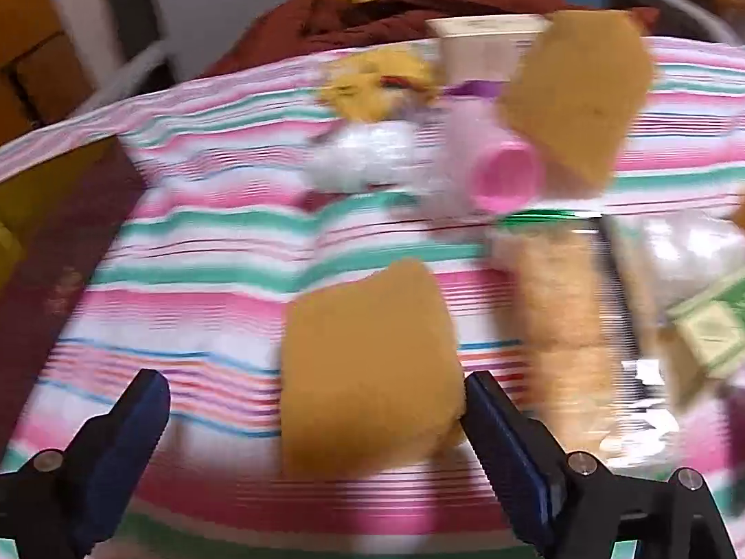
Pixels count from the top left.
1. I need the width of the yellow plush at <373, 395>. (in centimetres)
I'd say 5.3 cm.
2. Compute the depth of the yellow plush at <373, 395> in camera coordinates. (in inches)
That's 4.4 in.
